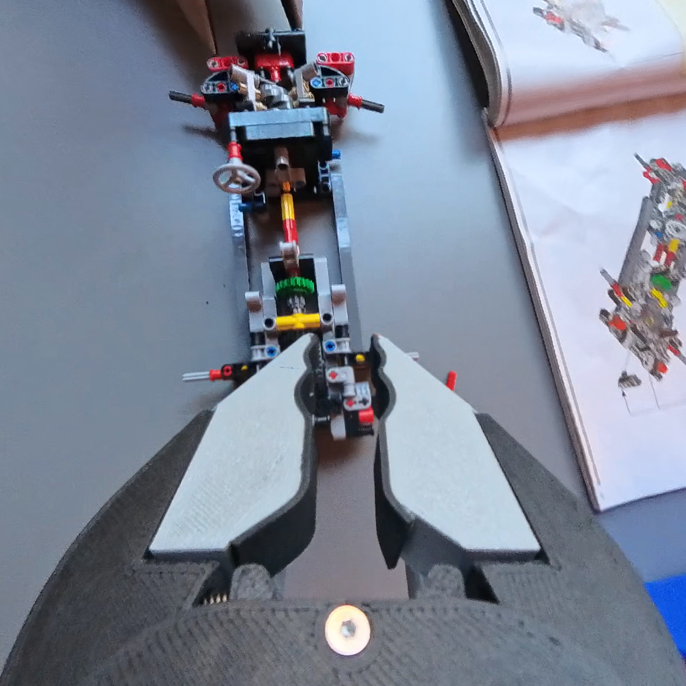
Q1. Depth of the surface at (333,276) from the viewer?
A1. Approximately 24.2 centimetres.

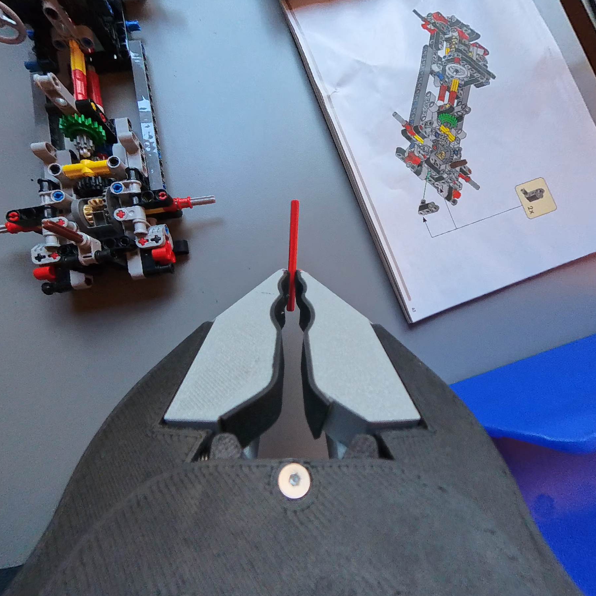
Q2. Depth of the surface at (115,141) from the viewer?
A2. Approximately 17.1 centimetres.

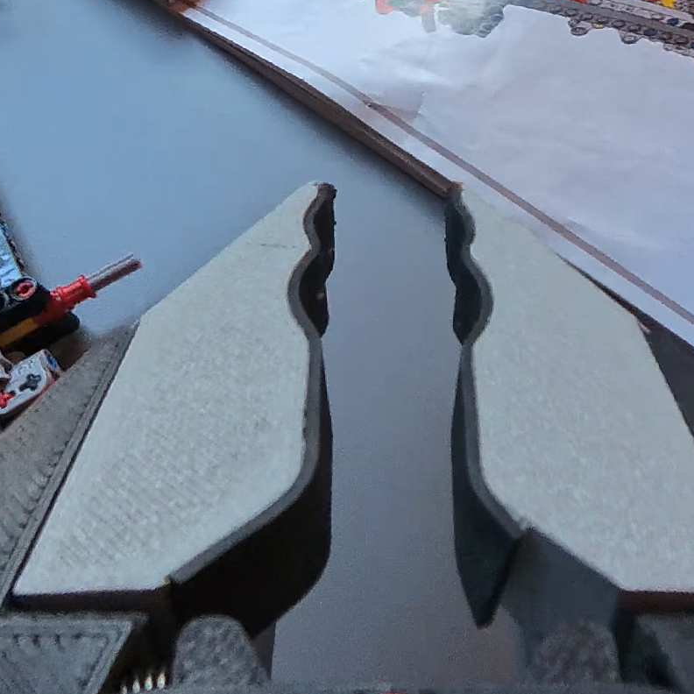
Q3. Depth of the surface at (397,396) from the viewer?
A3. Approximately 19.7 centimetres.

